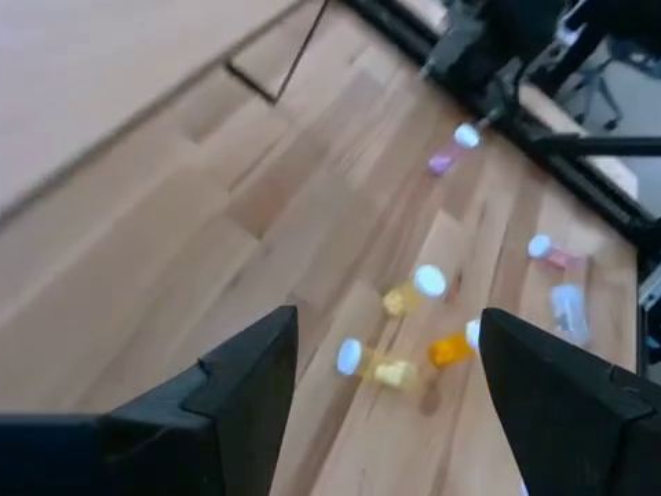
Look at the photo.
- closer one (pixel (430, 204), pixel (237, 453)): pixel (237, 453)
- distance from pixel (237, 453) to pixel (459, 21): 721 mm
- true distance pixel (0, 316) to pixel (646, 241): 762 mm
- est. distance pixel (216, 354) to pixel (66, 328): 263 mm
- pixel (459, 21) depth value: 651 mm
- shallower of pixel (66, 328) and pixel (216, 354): pixel (216, 354)
